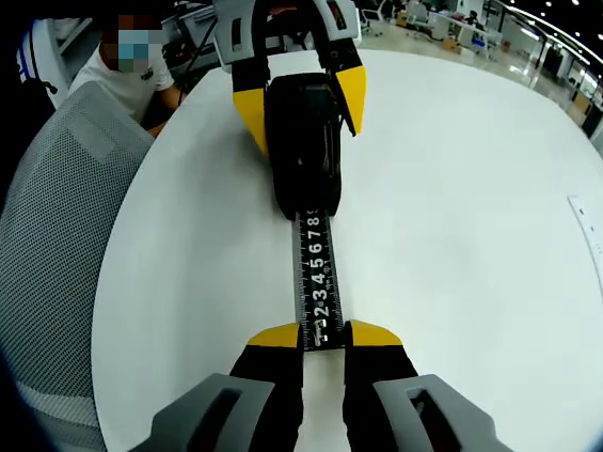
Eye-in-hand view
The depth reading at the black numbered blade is 114 millimeters.
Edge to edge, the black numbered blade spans 24 millimeters.
